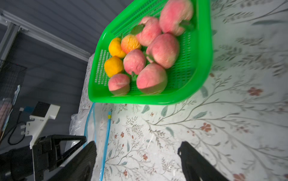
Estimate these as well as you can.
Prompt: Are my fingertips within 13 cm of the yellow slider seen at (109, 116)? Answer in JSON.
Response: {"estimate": false}

